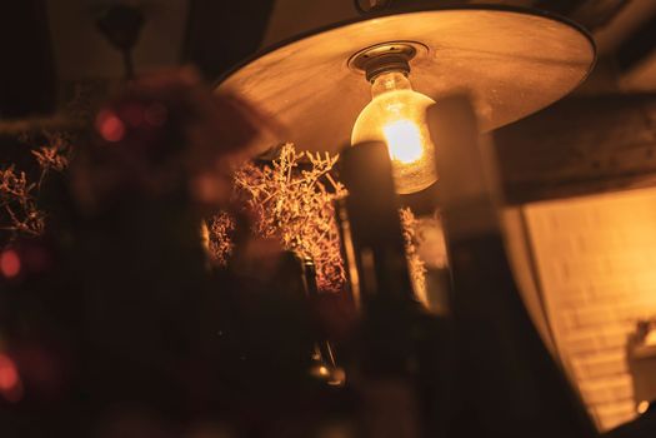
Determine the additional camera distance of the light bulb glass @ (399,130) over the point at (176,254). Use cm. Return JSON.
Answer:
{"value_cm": 37.4}
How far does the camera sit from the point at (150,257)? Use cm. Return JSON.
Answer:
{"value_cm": 57.8}
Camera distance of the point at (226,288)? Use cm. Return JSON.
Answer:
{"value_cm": 62.0}
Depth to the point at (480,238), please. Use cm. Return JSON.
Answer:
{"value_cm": 62.2}
